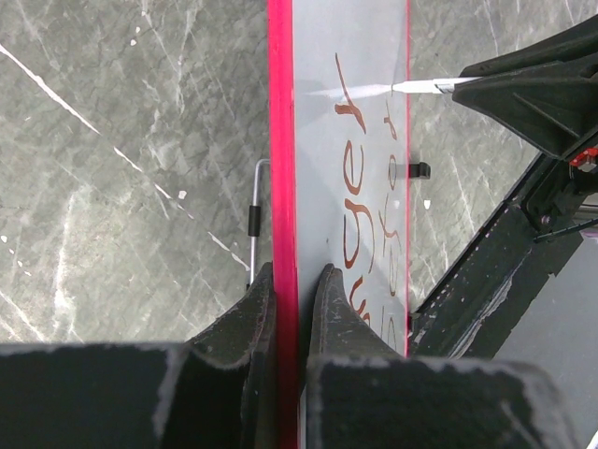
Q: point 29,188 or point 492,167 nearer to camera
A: point 29,188
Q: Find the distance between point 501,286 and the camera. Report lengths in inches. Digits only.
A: 18.1
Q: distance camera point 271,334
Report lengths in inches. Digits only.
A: 3.7
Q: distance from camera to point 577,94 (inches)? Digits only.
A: 8.6
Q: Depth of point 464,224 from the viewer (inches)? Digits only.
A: 17.2
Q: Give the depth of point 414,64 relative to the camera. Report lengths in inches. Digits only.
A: 15.7
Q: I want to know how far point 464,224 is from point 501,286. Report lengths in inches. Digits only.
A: 3.7
